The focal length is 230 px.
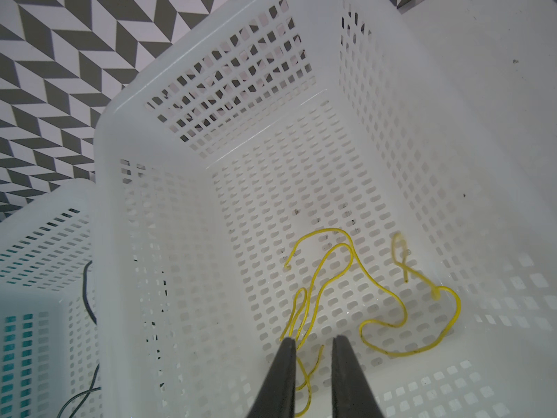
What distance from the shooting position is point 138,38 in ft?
0.829

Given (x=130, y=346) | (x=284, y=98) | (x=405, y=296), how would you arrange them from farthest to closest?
(x=284, y=98), (x=405, y=296), (x=130, y=346)

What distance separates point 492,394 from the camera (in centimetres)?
14.7

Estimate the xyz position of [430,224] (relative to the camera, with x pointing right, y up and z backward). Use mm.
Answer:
(121, -11, -174)

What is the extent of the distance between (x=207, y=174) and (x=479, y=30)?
0.339 meters

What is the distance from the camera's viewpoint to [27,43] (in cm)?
23.6

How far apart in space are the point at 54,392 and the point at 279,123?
0.426 metres

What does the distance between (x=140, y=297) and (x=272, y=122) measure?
22.0 centimetres

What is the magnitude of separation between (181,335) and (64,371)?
25.8cm

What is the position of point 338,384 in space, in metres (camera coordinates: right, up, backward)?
(0.018, -0.048, -0.065)

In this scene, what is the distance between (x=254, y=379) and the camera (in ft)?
0.730

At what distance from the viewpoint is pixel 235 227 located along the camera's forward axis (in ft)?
0.920

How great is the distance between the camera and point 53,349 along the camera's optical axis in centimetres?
34.2

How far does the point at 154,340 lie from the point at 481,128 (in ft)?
0.807

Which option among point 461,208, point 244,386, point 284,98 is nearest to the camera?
point 461,208

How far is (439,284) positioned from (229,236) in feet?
0.707

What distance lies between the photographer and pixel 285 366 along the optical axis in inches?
2.82

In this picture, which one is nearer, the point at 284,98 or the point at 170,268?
the point at 170,268

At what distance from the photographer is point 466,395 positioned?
0.504ft

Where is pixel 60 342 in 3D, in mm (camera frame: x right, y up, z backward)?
(-294, -170, -347)

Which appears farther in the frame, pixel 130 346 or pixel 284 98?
pixel 284 98

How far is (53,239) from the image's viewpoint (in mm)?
295
